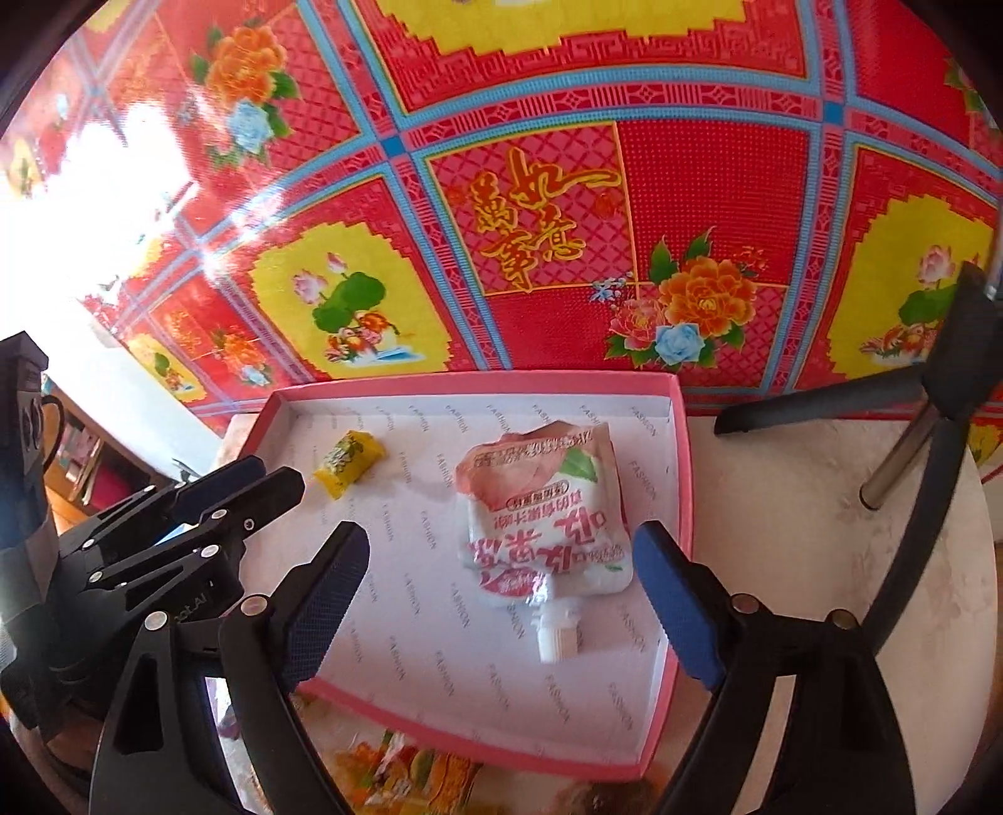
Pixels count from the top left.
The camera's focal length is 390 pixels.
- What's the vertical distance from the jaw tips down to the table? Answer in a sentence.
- I'd estimate 5.1 centimeters.
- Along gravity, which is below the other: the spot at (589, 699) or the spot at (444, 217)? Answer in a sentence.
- It's the spot at (589, 699).
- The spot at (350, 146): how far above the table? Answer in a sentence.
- Its height is 16.1 centimeters.
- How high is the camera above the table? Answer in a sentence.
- The camera is at 17.3 centimeters.
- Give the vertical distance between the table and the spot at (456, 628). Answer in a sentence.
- It's 0.0 centimeters up.
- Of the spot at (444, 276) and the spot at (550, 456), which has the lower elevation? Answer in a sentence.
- It's the spot at (550, 456).
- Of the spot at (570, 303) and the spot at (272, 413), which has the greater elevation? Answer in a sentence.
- The spot at (570, 303) is higher.
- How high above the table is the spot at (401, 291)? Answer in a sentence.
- Its height is 8.9 centimeters.
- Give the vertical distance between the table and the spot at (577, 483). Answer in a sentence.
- Its height is 3.3 centimeters.
